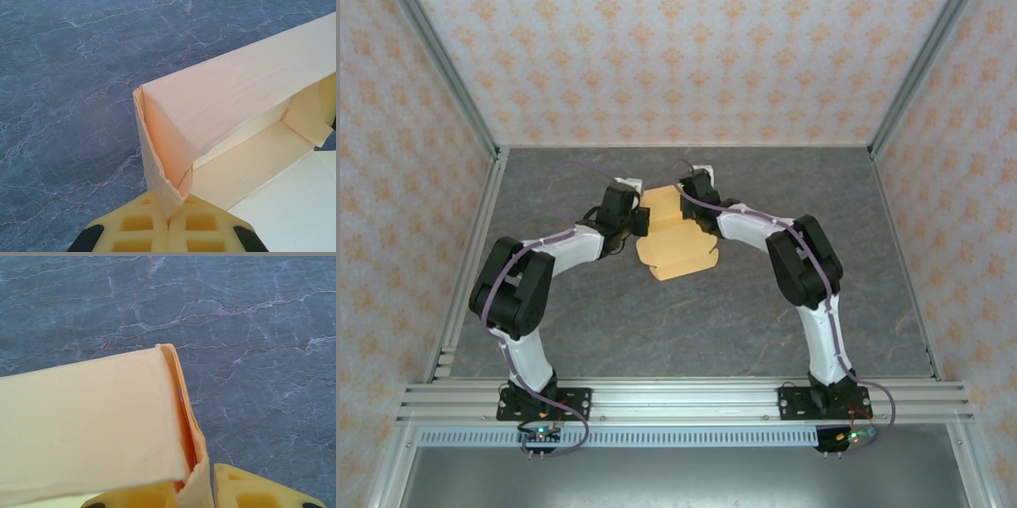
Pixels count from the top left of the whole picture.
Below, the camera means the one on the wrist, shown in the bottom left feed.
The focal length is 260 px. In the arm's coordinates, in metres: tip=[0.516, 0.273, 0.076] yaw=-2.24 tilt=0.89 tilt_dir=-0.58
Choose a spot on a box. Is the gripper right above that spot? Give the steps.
Box: at (83, 421)
Spot straight below the gripper: (204, 475)
Error right in the image ≈ -0.031 m
Error up in the image ≈ 0.014 m
Image right, in the arm's axes = (cos(yaw), sin(yaw)) = (cos(-2.24), sin(-2.24)) = (-0.620, -0.784)
Image up, in the arm's axes = (-sin(yaw), cos(yaw)) = (0.784, -0.620)
Move = error right * image right + error up * image up = -0.031 * (-0.620, -0.784) + 0.014 * (0.784, -0.620) = (0.030, 0.016) m
Goal = tip + move = (0.516, 0.273) + (0.030, 0.016) = (0.546, 0.289) m
Distance to move = sqrt(0.030^2 + 0.016^2) = 0.034 m
Lined up (within 0.02 m)? 0.034 >= 0.02, so no
